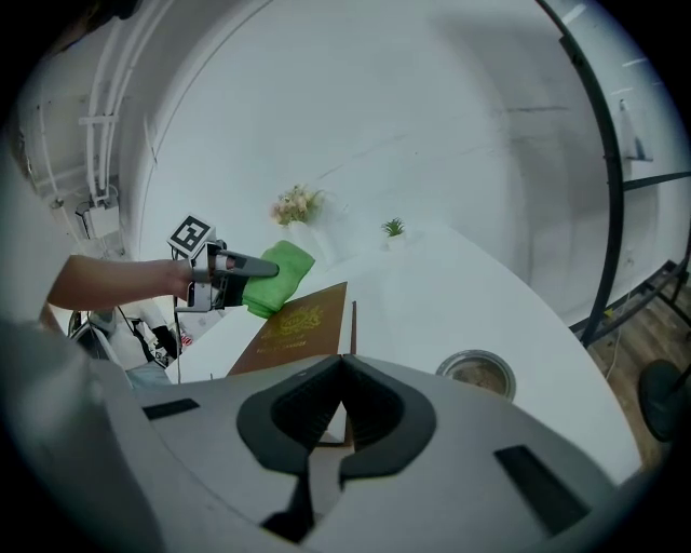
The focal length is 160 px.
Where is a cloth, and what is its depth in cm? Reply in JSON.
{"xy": [265, 296], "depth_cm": 26.1}
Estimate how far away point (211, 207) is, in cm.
72.0
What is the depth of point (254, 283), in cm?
26.0
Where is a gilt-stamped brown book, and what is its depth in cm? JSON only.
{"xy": [306, 328], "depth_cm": 19.3}
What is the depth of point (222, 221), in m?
0.736
